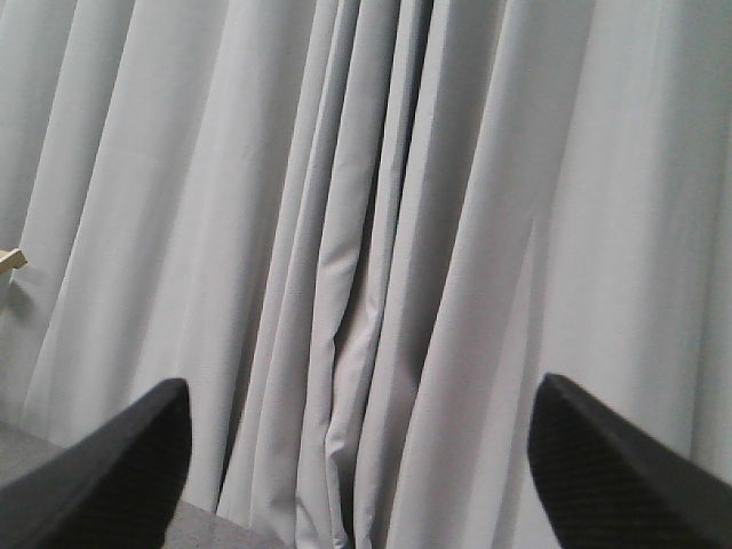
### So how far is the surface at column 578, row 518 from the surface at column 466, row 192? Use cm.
approx. 54.3 centimetres

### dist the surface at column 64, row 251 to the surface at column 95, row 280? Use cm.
approx. 10.2 centimetres

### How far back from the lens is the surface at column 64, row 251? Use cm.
approx. 87.4 centimetres

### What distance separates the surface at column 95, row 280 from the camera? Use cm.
approx. 81.9 centimetres

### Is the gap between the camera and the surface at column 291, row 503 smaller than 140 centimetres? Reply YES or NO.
YES

